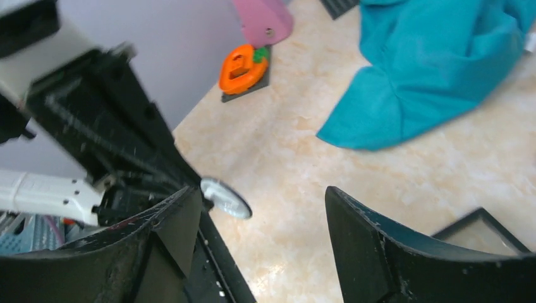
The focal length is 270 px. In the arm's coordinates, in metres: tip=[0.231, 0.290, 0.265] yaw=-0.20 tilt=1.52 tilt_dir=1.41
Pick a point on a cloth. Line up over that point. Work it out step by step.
Cloth: pixel (442, 47)
Spot straight below the gripper: (370, 279)
Gap right in the picture ~ 0.162 m
Gap up in the picture ~ 0.239 m
Picture right, in the arm's axes = (cos(yaw), sin(yaw)) = (cos(-0.20), sin(-0.20)) = (0.980, -0.199)
Picture up, in the arm's axes = (-sin(yaw), cos(yaw)) = (0.199, 0.980)
Move = gap right * picture right + gap up * picture up = 0.162 * (0.980, -0.199) + 0.239 * (0.199, 0.980) = (0.206, 0.202) m
New position = tip + move = (0.231, 0.290) + (0.206, 0.202) = (0.437, 0.492) m
Length of the move = sqrt(0.206**2 + 0.202**2) = 0.289 m
Lined up before moving (within 0.02 m)? 0.289 >= 0.02, so no
